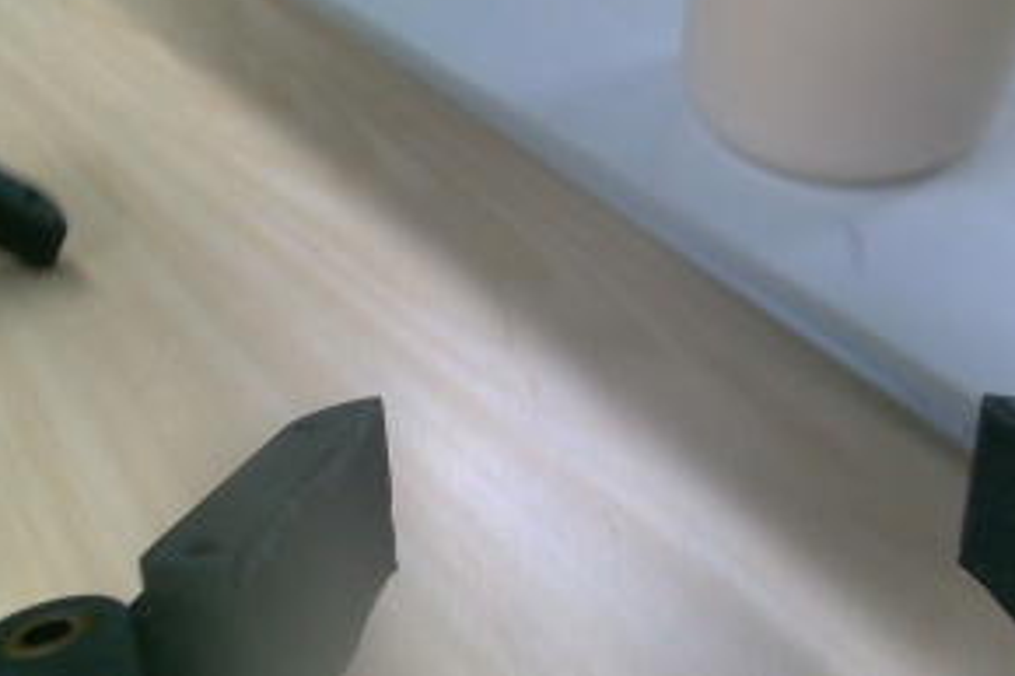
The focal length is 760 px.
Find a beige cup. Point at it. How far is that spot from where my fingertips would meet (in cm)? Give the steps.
Where the fingertips would meet: pixel (670, 450), depth ~ 11.2 cm
Beige cup: pixel (859, 61), depth ~ 16.9 cm
Ahead = object depth - fingertip depth = 16.9 - 11.2 = 5.7 cm
Right of the fingertips ~ 4.7 cm
Down from the fingertips ~ -8.3 cm
Total distance = sqrt(ahead**2 + right**2 + down**2) = sqrt(5.7**2 + 4.7**2 + (-8.3)**2) = 11.1 cm
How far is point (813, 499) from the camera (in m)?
0.159
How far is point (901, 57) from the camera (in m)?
0.168
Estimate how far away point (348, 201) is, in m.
0.217
